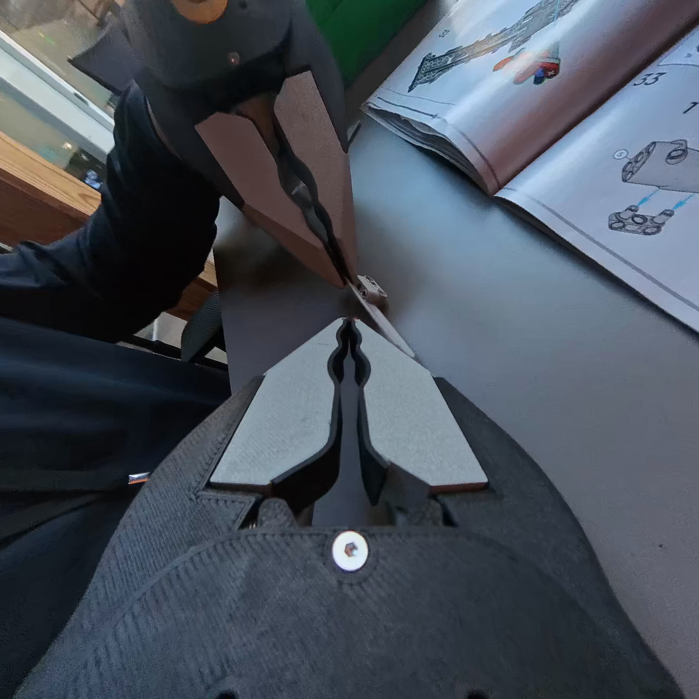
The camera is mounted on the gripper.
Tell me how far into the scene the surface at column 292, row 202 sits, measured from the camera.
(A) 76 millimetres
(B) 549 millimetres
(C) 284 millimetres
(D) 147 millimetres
(D) 147 millimetres
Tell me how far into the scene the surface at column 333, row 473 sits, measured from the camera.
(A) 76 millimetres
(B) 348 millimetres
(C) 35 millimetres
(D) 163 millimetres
(A) 76 millimetres
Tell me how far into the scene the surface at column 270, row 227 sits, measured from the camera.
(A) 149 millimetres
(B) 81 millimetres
(A) 149 millimetres
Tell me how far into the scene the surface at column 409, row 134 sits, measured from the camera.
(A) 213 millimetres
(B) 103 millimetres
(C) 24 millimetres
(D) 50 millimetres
(A) 213 millimetres
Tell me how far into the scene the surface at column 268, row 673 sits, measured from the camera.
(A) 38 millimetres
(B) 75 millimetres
(A) 38 millimetres
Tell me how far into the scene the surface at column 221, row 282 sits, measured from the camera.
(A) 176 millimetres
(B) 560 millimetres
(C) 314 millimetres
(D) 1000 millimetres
(C) 314 millimetres
